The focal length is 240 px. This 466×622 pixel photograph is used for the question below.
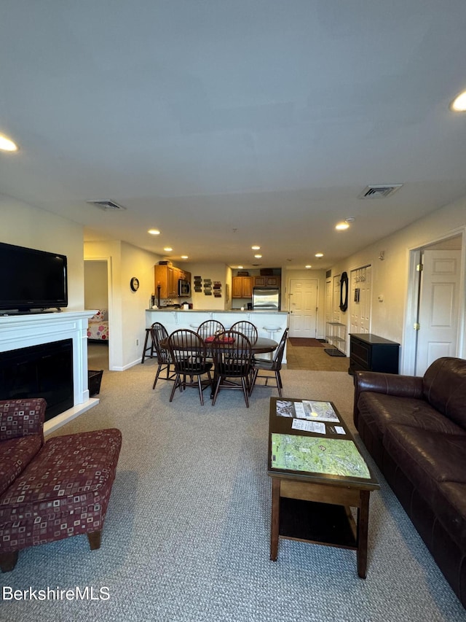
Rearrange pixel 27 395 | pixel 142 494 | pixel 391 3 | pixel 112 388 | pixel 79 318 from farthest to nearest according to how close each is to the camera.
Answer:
pixel 112 388, pixel 79 318, pixel 27 395, pixel 142 494, pixel 391 3

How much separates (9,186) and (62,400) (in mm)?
2208

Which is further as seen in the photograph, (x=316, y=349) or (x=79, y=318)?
(x=316, y=349)

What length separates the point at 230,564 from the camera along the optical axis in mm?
1207

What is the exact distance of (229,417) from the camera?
2.70 meters

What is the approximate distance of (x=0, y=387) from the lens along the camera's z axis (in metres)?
2.10

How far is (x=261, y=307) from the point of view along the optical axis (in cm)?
736

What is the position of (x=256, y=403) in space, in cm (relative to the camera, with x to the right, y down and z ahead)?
(30, 117, 306)

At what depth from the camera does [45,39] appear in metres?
0.97

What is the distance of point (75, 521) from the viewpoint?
1172 mm

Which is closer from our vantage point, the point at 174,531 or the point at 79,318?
the point at 174,531

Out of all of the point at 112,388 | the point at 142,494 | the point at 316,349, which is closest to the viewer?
the point at 142,494

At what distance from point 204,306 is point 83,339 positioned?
4.62 meters

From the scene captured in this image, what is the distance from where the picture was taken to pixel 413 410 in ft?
6.24

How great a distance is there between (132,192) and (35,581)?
2.73 m

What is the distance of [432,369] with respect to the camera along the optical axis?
2.15 m

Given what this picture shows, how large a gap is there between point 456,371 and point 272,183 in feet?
7.13

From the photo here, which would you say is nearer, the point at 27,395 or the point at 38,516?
the point at 38,516

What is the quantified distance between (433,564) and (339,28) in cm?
244

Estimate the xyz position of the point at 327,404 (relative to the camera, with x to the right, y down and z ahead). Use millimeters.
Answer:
(768, 759, 1965)

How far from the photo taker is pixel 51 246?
9.71 feet

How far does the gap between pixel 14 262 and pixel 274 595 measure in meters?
3.04

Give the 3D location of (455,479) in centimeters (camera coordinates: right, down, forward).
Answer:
(108, 82, 117)
